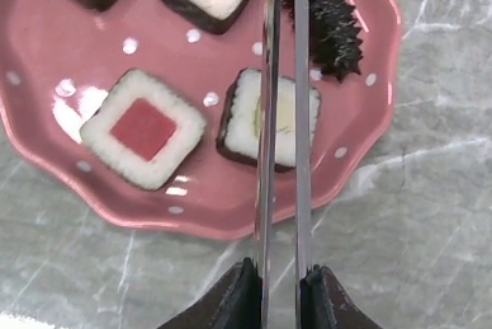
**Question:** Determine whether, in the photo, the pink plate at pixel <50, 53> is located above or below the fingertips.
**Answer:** above

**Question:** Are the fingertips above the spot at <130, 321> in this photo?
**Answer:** yes

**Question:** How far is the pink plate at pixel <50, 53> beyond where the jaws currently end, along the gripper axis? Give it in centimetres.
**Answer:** approximately 11.5 cm

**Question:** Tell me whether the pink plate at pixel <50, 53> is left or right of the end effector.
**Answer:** left

